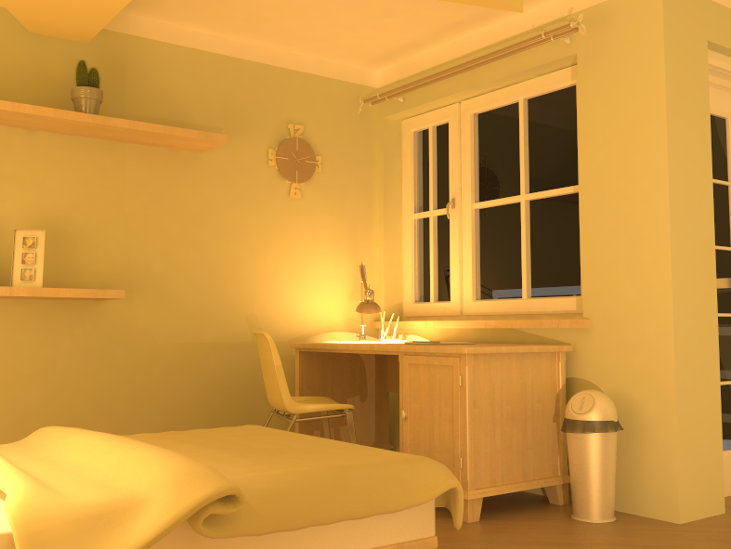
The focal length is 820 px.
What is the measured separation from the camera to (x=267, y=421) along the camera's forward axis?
166 inches

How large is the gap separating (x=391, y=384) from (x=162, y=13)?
7.85 feet

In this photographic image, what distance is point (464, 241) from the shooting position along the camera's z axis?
465 centimetres

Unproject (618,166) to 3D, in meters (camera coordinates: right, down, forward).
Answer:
(1.13, -0.48, 3.70)

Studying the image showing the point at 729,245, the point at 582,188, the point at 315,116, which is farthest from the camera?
the point at 315,116

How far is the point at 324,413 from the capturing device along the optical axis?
4309mm

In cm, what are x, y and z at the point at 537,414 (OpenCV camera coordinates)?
(77, 63, 372)

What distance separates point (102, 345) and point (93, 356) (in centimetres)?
7

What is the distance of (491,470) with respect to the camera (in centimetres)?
353

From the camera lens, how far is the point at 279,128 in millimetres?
4694

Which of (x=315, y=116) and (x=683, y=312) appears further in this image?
(x=315, y=116)

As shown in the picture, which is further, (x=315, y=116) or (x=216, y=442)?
(x=315, y=116)

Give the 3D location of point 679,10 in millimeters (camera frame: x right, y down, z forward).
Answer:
(1380, -1160, 3619)

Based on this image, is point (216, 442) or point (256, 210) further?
point (256, 210)

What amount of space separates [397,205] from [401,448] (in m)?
1.82

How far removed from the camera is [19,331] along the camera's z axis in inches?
149

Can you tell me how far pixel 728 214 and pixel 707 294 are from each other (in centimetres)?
74

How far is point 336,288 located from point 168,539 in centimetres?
305

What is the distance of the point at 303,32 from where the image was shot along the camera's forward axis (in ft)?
14.6

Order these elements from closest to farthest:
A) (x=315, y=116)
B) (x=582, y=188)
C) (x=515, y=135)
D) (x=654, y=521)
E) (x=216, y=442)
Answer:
(x=216, y=442), (x=654, y=521), (x=582, y=188), (x=515, y=135), (x=315, y=116)

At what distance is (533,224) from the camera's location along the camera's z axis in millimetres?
4287

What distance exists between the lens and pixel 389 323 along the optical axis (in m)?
4.72

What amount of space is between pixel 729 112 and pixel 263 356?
2.64 metres
